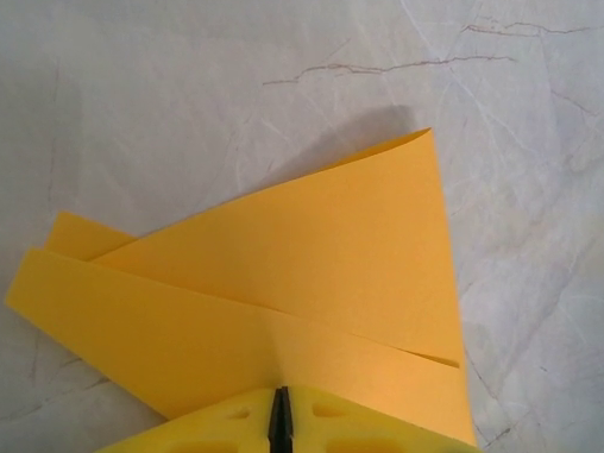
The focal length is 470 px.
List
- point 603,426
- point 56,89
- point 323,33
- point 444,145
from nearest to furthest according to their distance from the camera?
point 56,89 < point 323,33 < point 444,145 < point 603,426

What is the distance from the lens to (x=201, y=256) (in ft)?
0.256

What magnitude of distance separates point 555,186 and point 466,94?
0.050m

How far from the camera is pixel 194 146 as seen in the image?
0.075m

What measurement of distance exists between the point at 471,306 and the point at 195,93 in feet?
0.300

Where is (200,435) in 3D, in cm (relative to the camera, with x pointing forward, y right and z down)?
(6.8, -1.5, 3.1)

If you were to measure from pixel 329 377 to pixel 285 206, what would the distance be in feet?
0.127

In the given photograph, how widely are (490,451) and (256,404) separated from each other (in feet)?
0.330

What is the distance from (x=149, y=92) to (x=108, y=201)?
0.018 meters

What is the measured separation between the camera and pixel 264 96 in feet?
0.266

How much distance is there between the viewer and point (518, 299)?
13.9 cm

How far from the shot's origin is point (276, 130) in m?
0.083

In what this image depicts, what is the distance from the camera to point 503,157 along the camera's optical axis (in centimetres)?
12.4

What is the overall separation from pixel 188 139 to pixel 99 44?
0.019m

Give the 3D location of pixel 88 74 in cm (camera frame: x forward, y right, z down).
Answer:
(6.4, -3.0, -2.2)

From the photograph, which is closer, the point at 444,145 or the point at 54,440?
the point at 54,440

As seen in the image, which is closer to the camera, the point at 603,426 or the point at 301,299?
the point at 301,299

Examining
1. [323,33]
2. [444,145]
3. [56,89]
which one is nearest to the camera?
[56,89]

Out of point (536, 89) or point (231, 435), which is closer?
point (231, 435)

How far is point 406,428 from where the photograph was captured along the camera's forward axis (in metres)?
0.071

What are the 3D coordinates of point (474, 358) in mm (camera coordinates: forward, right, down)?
(131, 48, 37)

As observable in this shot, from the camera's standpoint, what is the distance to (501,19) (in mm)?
115

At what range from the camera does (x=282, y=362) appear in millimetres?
90
